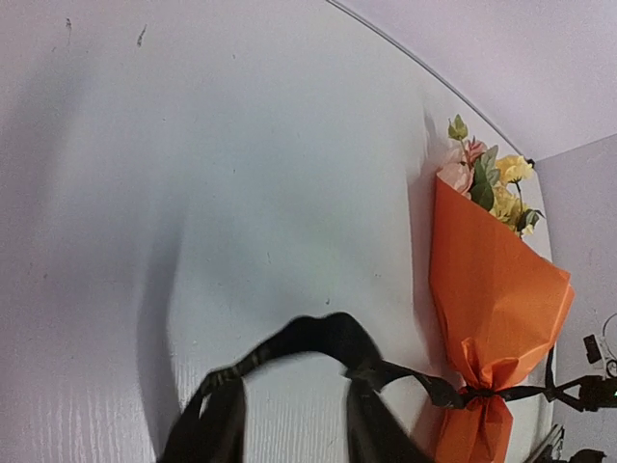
distance from camera to pixel 265,136:
255 mm.
pixel 28,336 depth value:
133 mm.
nearer of pixel 19,310 and pixel 186,33:
Pixel 19,310.
pixel 49,117 z-depth:
162 mm.
